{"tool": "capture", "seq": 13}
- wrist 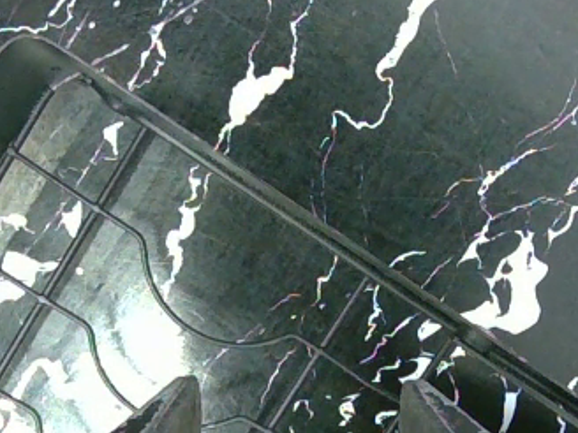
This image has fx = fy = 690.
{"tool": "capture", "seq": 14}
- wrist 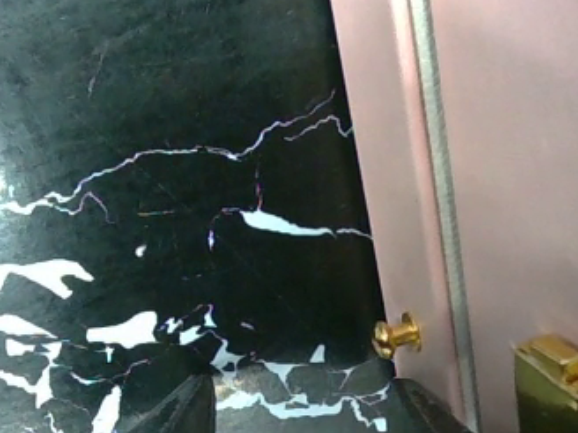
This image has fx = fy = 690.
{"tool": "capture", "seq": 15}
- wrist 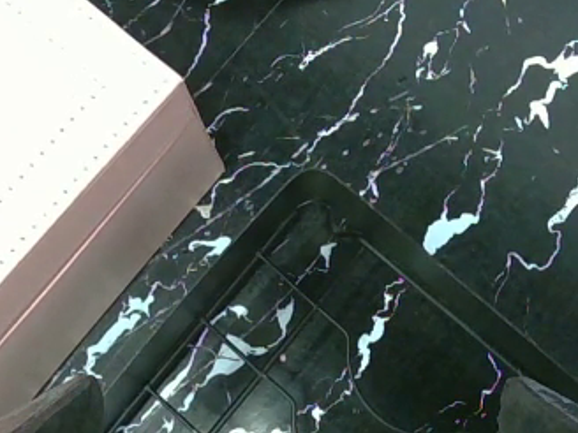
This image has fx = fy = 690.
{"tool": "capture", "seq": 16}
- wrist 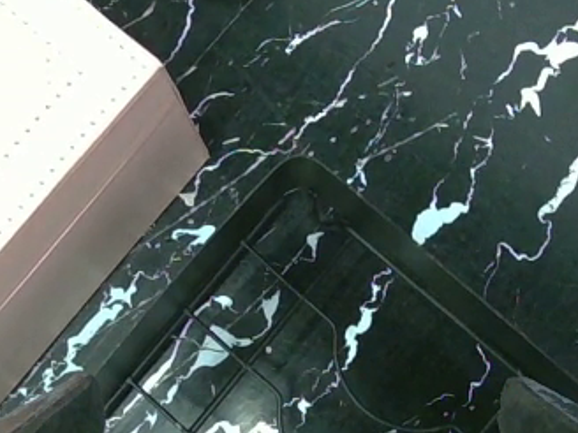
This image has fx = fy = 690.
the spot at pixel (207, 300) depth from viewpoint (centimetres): 29.9
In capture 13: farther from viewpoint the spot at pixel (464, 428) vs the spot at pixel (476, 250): spot at pixel (476, 250)
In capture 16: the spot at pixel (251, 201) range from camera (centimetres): 30.2
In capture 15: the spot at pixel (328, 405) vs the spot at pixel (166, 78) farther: spot at pixel (328, 405)
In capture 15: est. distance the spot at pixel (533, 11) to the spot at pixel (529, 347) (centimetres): 15.4
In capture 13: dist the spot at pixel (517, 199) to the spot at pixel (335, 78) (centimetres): 8.3
